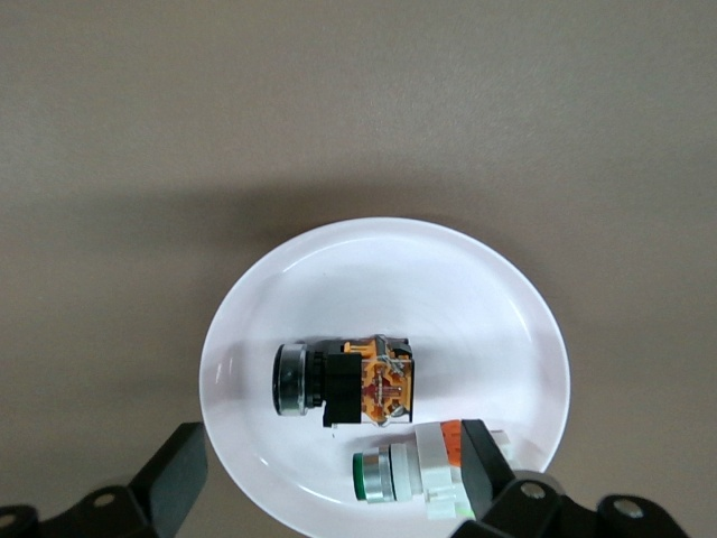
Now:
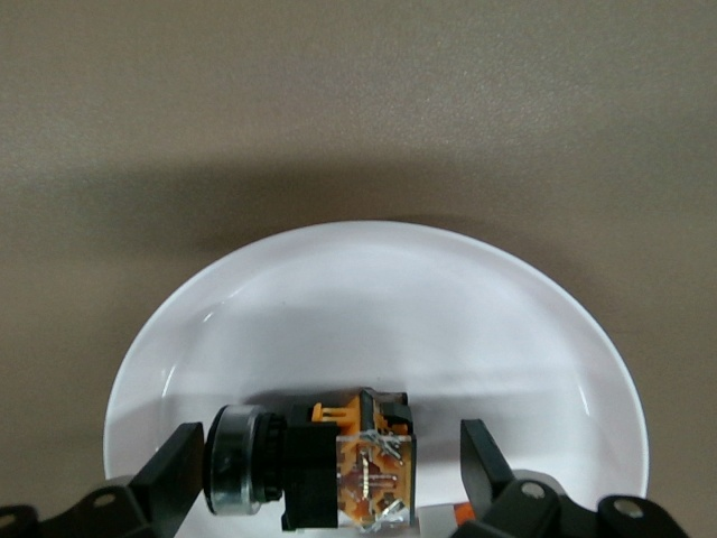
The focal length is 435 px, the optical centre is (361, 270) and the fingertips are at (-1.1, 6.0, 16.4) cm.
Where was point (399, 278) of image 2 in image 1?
[404, 257]
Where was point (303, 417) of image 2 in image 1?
[337, 350]
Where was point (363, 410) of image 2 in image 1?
[378, 346]
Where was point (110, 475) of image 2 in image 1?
[203, 396]
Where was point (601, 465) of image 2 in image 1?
[540, 387]
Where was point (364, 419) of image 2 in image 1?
[379, 350]
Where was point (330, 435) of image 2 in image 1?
[357, 360]
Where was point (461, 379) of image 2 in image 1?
[446, 329]
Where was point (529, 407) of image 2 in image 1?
[493, 351]
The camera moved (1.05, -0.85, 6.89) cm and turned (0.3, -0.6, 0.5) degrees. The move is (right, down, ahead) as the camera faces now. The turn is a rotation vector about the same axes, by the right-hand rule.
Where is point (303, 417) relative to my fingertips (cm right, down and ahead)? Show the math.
In image 1: (337, 350)
Lens distortion: small
Corrected for the turn = (337, 350) rotated by (-0.3, 0.6, -0.5) degrees = (342, 353)
Shift in y = 353 − 417 = -64 px
Pixels from centre = 353 − 270 = 83 px
Depth = (focal length × move down − pixels from centre × move ahead) ÷ shift = (435 × (-0.85) − 83 × 6.89) ÷ (-64) = (-369.75 − 571.87) ÷ (-64) = -941.62 ÷ (-64) = 14.7 cm
Right of the camera = (x − centre x) × depth ÷ focal length = (303 − 361) × 14.7 ÷ 435 = -2.0 cm
Down from the camera = (y − centre y) × depth ÷ focal length = (417 − 270) × 14.7 ÷ 435 = 5.0 cm
Offset = (right, down, depth) − fingertips = (-2.0, 5.0, 14.7) − (-1.1, 6.0, 16.4) = (-0.9, -1.0, -1.7) cm
Is that point where the fingertips would close? maybe
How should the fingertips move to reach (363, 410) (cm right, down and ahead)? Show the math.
In image 1: (378, 346)
Lens distortion: small
Corrected for the turn = (378, 346) rotated by (-0.3, 0.6, -0.5) degrees = (383, 348)
Shift in y = 348 − 410 = -62 px
Pixels from centre = 348 − 270 = 78 px
Depth = (focal length × move down − pixels from centre × move ahead) ÷ shift = (435 × (-0.85) − 78 × 6.89) ÷ (-62) = (-369.75 − 537.42) ÷ (-62) = -907.17 ÷ (-62) = 14.6 cm
Right of the camera = (x − centre x) × depth ÷ focal length = (363 − 361) × 14.6 ÷ 435 = 0.1 cm
Down from the camera = (y − centre y) × depth ÷ focal length = (410 − 270) × 14.6 ÷ 435 = 4.7 cm
Offset = (right, down, depth) − fingertips = (0.1, 4.7, 14.6) − (-1.1, 6.0, 16.4) = (1.2, -1.3, -1.8) cm
Is that point where the fingertips would close? maybe
